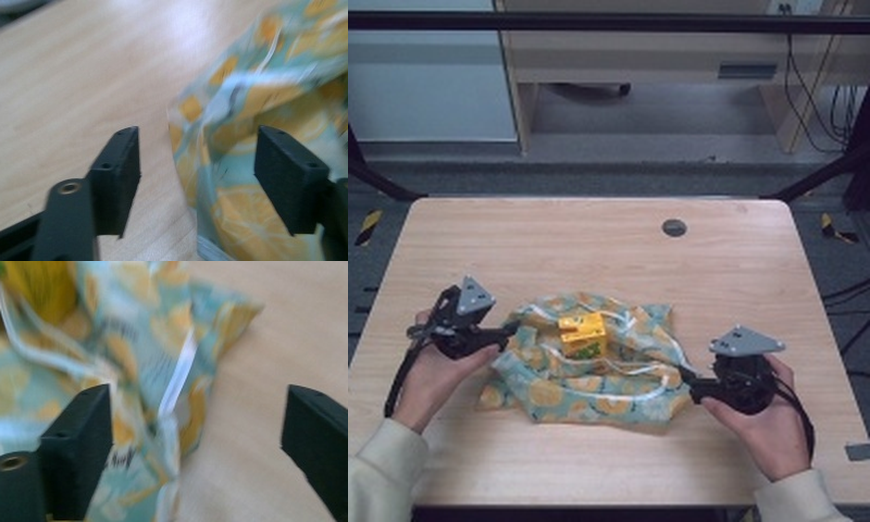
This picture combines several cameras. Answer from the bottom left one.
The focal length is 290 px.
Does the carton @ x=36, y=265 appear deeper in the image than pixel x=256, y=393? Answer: no
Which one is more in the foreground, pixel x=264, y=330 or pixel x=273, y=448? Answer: pixel x=273, y=448
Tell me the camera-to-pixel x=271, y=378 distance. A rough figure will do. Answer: 0.21m
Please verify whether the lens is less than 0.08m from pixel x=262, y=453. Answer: no
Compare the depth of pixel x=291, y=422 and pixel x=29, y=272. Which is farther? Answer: pixel x=29, y=272
